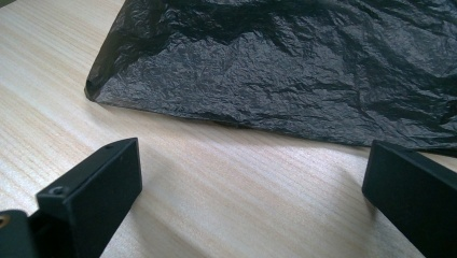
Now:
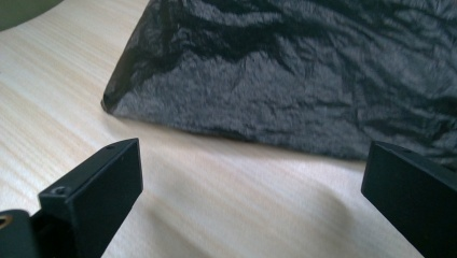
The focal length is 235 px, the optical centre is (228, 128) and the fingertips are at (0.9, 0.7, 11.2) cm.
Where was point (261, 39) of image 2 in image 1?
[255, 18]
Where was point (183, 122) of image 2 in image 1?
[172, 107]
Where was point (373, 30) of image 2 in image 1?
[376, 6]
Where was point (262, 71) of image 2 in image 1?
[256, 52]
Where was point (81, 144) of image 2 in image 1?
[63, 134]
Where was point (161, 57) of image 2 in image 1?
[147, 39]
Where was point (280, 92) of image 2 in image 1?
[276, 74]
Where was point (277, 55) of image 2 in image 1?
[273, 35]
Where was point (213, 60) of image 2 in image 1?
[204, 41]
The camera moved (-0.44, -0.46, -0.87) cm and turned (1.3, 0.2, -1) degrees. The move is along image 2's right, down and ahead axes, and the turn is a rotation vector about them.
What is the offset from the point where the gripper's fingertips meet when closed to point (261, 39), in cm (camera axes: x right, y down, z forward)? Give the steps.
Match in image 1: (255, 18)
Lens distortion: small
Without the rotation = (255, 18) rotated by (-1.3, -0.2, 1) degrees = (256, 25)
Disparity in y = 25 - 39 = -14 px
Pixels from centre = 25 - 128 = -103 px
Depth = (focal length * move down - pixels from centre * move ahead) / disparity = (235 * (-0.46) - (-103) * (-0.87)) / (-14) = (-108.1 - 89.61) / (-14) = -197.71 / (-14) = 14.1 cm
Right of the camera = (x - centre x) * depth / focal length = (261 - 228) * 14.1 / 235 = 2.0 cm
Down from the camera = (y - centre y) * depth / focal length = (39 - 128) * 14.1 / 235 = -5.3 cm
From the fingertips = (right, down, depth) - fingertips = (2.0, -5.3, 14.1) - (0.9, 0.7, 11.2) = (1.1, -6.0, 2.9) cm
Between the fingers? no
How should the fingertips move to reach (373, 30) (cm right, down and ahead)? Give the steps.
Match in image 1: (376, 6)
Lens distortion: small
Without the rotation = (376, 6) rotated by (-1.3, -0.2, 1) degrees = (375, 15)
Disparity in y = 15 - 30 = -15 px
Pixels from centre = 15 - 128 = -113 px
Depth = (focal length * move down - pixels from centre * move ahead) / disparity = (235 * (-0.46) - (-113) * (-0.87)) / (-15) = (-108.1 - 98.31) / (-15) = -206.41 / (-15) = 13.8 cm
Right of the camera: about 8.7 cm
Down from the camera: about -5.8 cm
From the fingertips = (right, down, depth) - fingertips = (8.7, -5.8, 13.8) - (0.9, 0.7, 11.2) = (7.8, -6.5, 2.6) cm
Between the fingers? no
